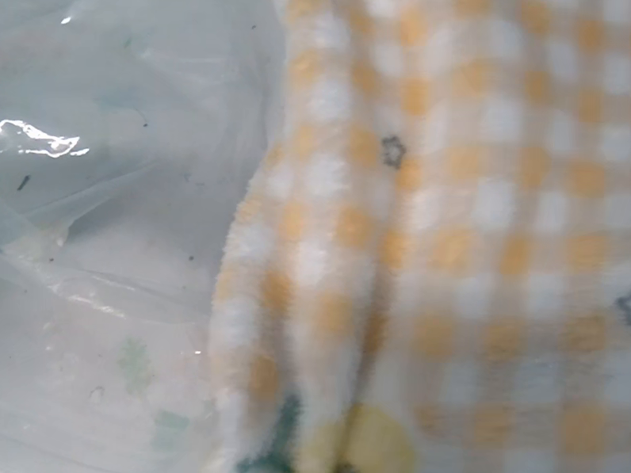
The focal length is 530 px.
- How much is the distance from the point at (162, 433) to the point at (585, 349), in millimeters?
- Approximately 243 millimeters.
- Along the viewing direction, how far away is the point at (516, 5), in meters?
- 0.210 meters or so.
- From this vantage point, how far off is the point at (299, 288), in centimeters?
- About 18.2 centimeters from the camera.
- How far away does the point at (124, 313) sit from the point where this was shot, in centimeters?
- Maybe 34.7 centimeters.
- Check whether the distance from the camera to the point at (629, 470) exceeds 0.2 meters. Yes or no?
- No
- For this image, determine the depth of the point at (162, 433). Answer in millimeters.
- 316 millimeters or so.
